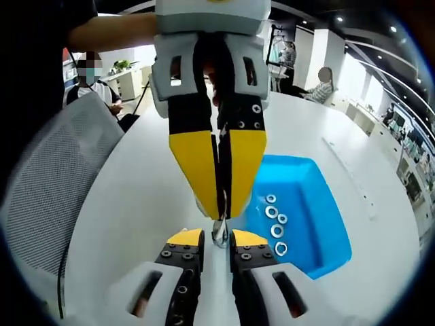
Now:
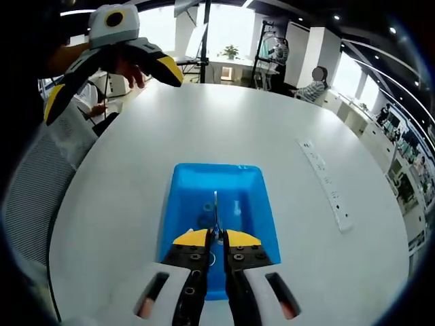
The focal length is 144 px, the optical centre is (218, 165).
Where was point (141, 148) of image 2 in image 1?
hidden
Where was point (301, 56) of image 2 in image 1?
[307, 59]
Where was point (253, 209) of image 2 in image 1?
[310, 198]
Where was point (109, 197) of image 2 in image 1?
[153, 195]
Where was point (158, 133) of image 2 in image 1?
hidden
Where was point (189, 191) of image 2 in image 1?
hidden
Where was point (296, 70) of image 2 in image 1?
[303, 74]
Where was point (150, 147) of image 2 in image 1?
hidden
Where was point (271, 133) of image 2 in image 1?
[302, 133]
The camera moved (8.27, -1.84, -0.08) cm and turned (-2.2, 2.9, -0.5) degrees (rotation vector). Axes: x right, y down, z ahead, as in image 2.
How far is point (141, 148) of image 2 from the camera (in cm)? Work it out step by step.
In image 1: hidden, so can't triangulate
Depth by eye ≈ 28.3 cm
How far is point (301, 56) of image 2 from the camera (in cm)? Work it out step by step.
In image 1: (307, 59)
Lens distortion: too large to triangulate
Depth by eye ≈ 257.1 cm
